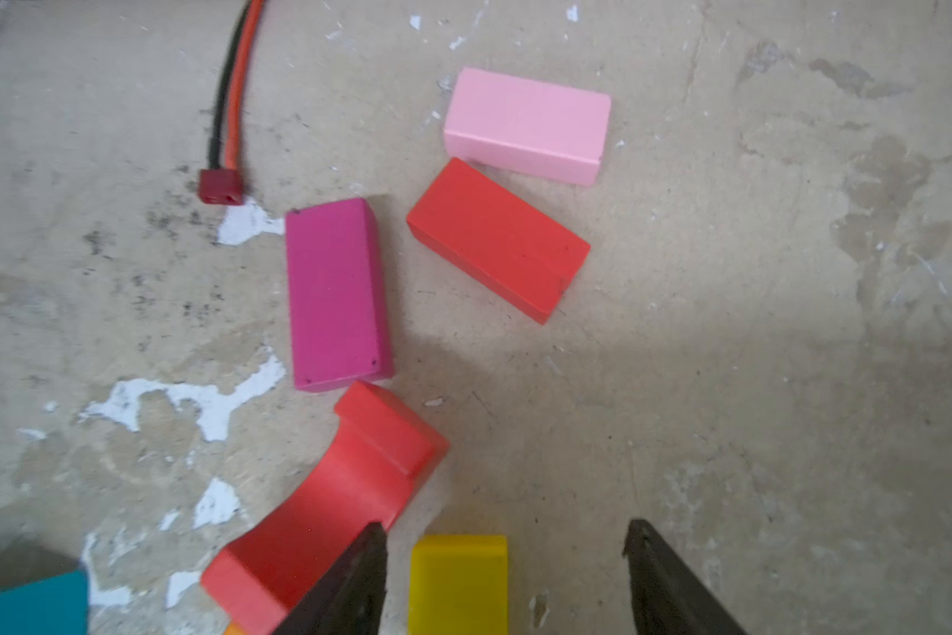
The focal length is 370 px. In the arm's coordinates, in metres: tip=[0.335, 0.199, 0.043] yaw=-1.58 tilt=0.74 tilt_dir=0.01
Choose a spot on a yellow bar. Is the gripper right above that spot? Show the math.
Yellow bar: at (457, 598)
Spot straight below the gripper: (503, 519)
Offset right in the image ≈ -0.013 m
Offset up in the image ≈ -0.017 m
Image right, in the arm's axes = (cos(yaw), sin(yaw)) = (cos(-1.58), sin(-1.58)) = (-0.009, -1.000)
Image up, in the arm's axes = (-sin(yaw), cos(yaw)) = (1.000, -0.009)
Move = offset right · image right + offset up · image up = -0.013 · (-0.009, -1.000) + (-0.017) · (1.000, -0.009) = (-0.017, 0.013) m
New position = tip + move = (0.335, 0.199) + (-0.017, 0.013) = (0.318, 0.212) m
Distance to move = √((-0.017)² + 0.013²) = 0.021 m
Lined up (within 0.02 m)? 0.021 ≥ 0.02, so no
